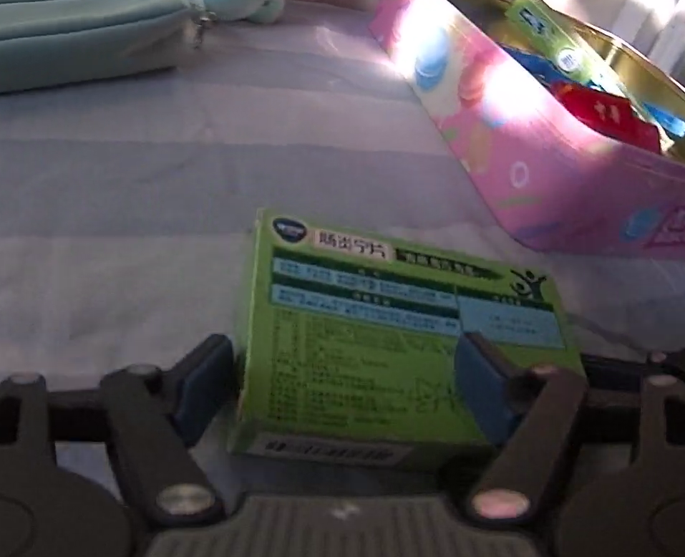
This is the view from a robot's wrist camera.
Checking: how far is the surface at (595,145) from my camera right now?
[1] 22.5 cm
[2] 47.3 cm
1
what's the real distance the surface at (595,145) to the surface at (135,136)
[1] 10.8 cm
[2] 21.7 cm
2
Compute the depth of the surface at (115,438) in camera coordinates.
[1] 7.6 cm
[2] 3.6 cm
1
